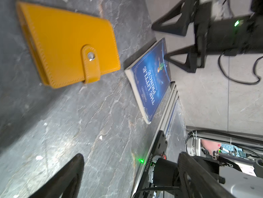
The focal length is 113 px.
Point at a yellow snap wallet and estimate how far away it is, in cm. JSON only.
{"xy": [68, 45], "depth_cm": 12.9}
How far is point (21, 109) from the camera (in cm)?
11.1
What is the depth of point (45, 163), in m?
0.125
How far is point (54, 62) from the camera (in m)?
0.119
